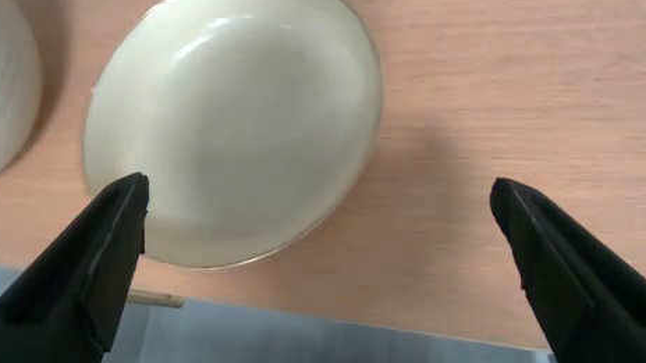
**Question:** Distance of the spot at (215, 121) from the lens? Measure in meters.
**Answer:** 0.219 m from the camera.

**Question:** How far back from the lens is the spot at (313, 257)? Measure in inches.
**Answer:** That's 7.2 in.

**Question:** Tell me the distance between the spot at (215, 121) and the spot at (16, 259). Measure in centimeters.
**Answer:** ~12.0 cm

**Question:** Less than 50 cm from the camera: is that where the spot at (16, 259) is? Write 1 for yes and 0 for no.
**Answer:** 1

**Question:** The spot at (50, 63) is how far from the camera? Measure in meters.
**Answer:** The depth is 0.262 m.

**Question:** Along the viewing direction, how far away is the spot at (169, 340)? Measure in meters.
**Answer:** It's roughly 0.979 m from the lens.

